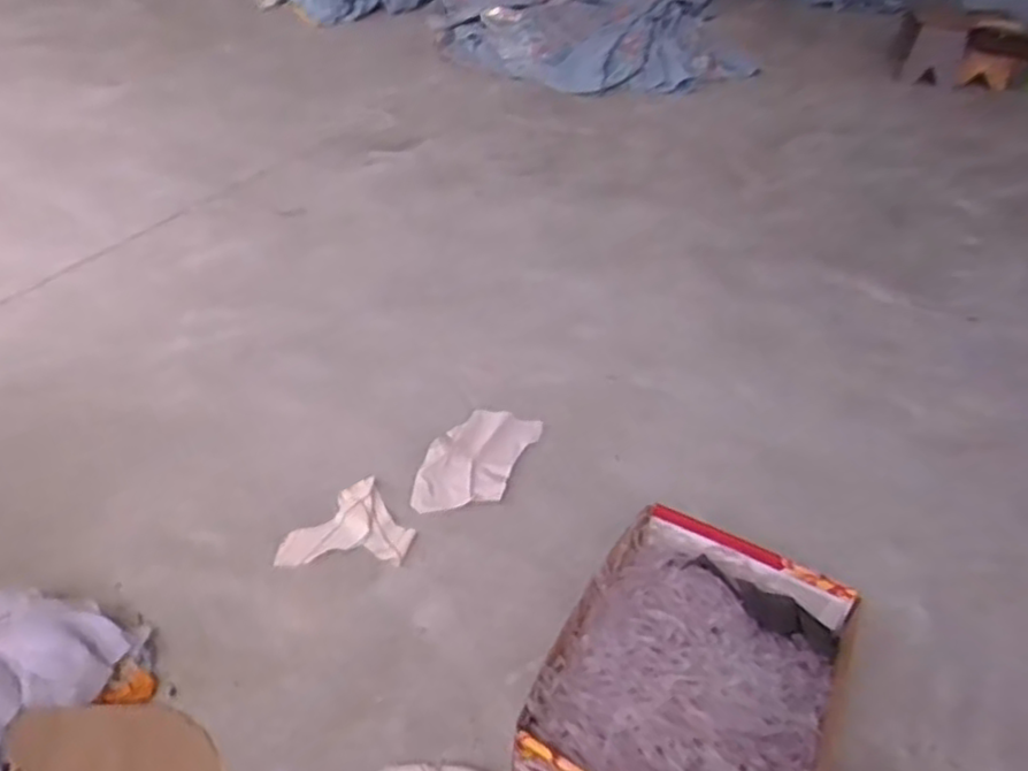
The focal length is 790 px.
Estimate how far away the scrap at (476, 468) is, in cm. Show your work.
Endpoints: (411, 506), (542, 422)
Actual span ≈ 25.1 cm
Span in the image = √((542 − 411)² + (506 − 422)²) = 156 px
Distance from the camera = focal length × actual span ÷ span in the image = 790 × 25.1 ÷ 156 = 127.1 cm
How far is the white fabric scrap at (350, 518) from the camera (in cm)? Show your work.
Endpoints: (284, 538), (414, 537)
Actual span ≈ 19.4 cm
Span in the image = √((414 − 284)² + (538 − 537)²) = 130 px
Distance from the camera = focal length × actual span ÷ span in the image = 790 × 19.4 ÷ 130 = 117.9 cm
